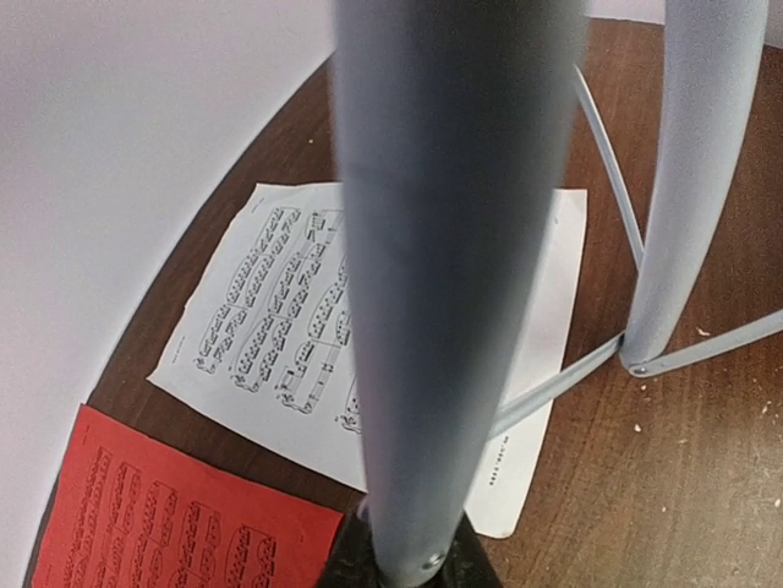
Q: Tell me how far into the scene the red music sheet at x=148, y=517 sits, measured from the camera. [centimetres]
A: I'd say 23.4 cm.
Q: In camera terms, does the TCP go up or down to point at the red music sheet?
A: Down, in the image.
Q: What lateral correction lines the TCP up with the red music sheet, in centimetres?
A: 18.7 cm to the left or so.
